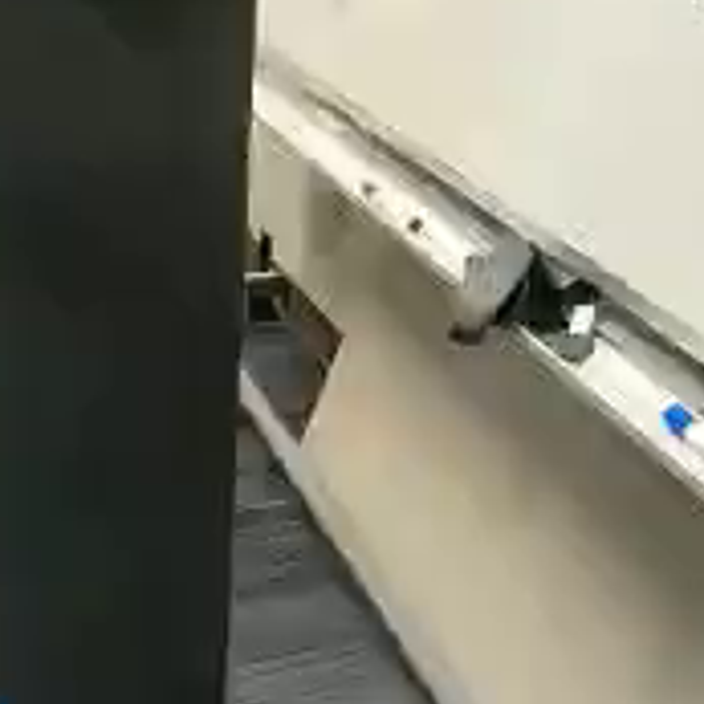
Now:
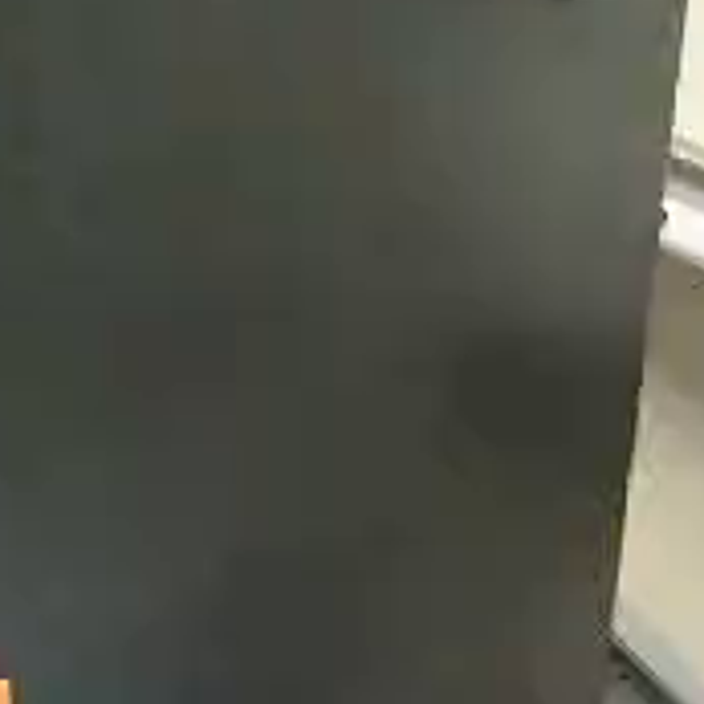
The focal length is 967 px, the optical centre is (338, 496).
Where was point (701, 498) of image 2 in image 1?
[462, 489]
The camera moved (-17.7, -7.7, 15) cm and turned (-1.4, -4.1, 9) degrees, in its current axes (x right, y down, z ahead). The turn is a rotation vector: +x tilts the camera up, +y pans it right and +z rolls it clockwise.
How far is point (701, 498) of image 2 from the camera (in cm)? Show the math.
Match in image 1: (462, 489)
Lens distortion: small
Without the rotation = (462, 489) rotated by (1.4, 4.1, -9) degrees = (528, 440)
Shift in x = 528 - 701 = -173 px
Pixels from centre = 528 - 338 = 190 px
Depth = (focal length * move right - pixels from centre * move ahead) / shift = (967 * (-17.7) - 190 * 15) / (-173) = (-17115.9 - 2850) / (-173) = -19965.9 / (-173) = 115.4 cm
